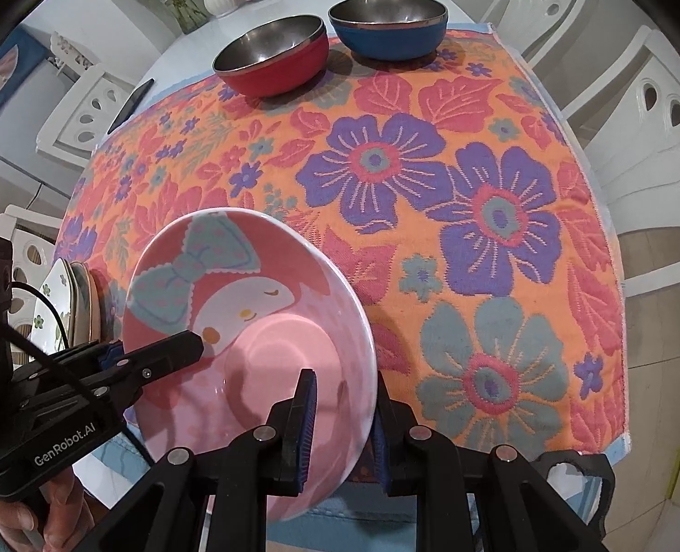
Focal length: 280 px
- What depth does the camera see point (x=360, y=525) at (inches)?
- The camera is 5.0 inches from point (x=360, y=525).
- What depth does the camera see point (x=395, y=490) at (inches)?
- The camera is 2.4 inches from point (x=395, y=490).
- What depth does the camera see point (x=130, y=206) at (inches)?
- The camera is 10.5 inches from point (x=130, y=206).
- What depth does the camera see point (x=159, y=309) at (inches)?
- The camera is 5.4 inches from point (x=159, y=309).
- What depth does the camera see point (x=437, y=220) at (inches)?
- The camera is 6.7 inches from point (x=437, y=220).
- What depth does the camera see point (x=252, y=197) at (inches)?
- The camera is 8.5 inches from point (x=252, y=197).
